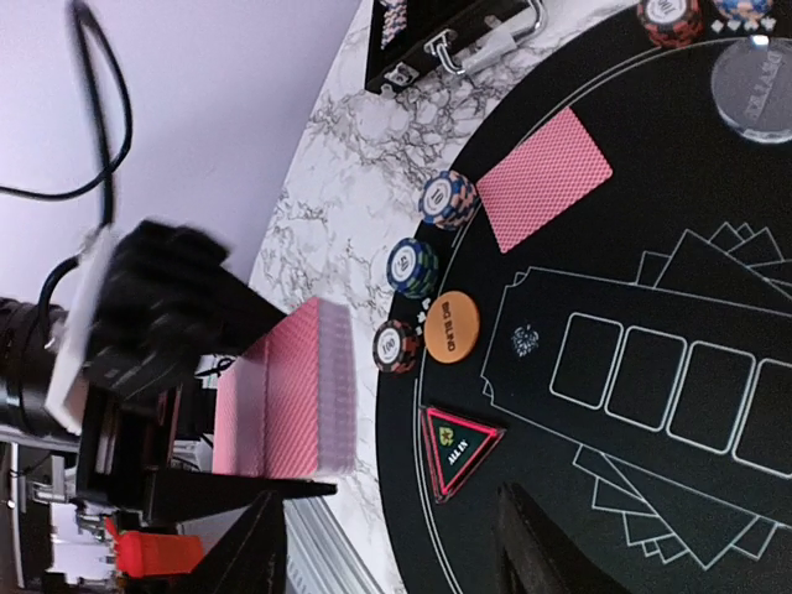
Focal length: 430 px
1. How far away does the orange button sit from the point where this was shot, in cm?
28.5 cm
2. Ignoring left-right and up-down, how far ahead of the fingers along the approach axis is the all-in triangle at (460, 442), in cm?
12.7 cm
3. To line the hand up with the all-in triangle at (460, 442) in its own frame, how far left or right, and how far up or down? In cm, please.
4.7 cm right and 10.8 cm down
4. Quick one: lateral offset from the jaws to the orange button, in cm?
4.5 cm right
